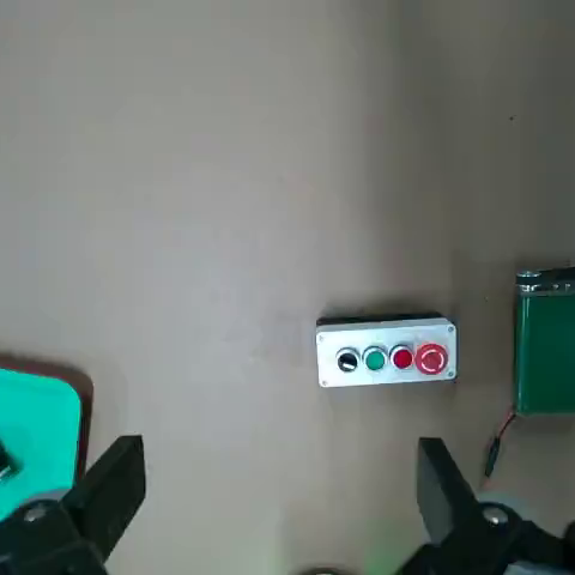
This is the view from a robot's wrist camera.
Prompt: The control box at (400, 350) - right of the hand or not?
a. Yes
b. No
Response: a.

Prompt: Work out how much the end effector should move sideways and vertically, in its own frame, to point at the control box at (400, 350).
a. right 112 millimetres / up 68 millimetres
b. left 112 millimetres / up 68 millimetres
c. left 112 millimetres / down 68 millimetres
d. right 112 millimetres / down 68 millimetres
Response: d.

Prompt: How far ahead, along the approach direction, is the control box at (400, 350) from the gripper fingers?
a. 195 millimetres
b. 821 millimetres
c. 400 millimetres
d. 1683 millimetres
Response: c.

